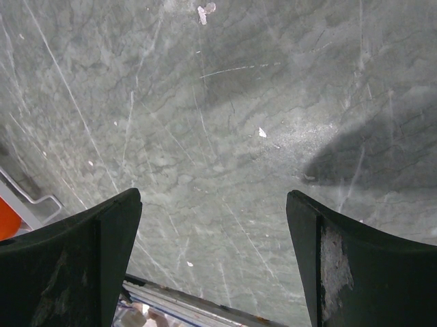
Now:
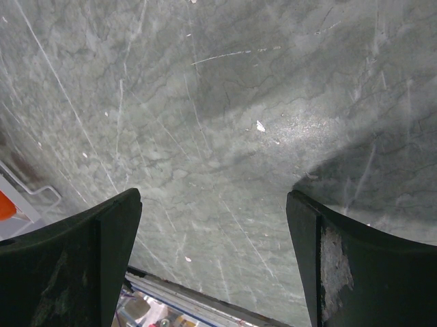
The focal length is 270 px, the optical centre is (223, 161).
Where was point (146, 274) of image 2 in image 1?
[146, 283]
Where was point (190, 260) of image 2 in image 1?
[191, 265]
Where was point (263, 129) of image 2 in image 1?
[264, 135]
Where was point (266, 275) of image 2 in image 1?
[267, 276]
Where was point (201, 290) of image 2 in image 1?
[201, 296]
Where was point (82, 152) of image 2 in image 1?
[88, 161]
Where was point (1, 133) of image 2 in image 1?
[5, 143]
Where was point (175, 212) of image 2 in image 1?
[178, 216]
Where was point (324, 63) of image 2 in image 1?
[318, 76]
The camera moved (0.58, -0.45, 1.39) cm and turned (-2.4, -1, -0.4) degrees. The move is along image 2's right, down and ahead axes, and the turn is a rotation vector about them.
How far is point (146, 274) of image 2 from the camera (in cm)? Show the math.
Same point in image 1: (146, 283)
Lens distortion: small
Without the rotation = (146, 283) rotated by (2.4, 1, 0.4) degrees = (152, 269)
Disparity in x = 152 - 146 = 6 px, too small to triangulate
Estimated depth ~ 49.2 cm
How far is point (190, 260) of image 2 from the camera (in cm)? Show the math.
Same point in image 1: (191, 265)
Lens distortion: small
Without the rotation = (191, 265) rotated by (2.4, 1, 0.4) degrees = (196, 252)
Disparity in y = 252 - 260 = -8 px, too small to triangulate
Estimated depth ~ 30.1 cm
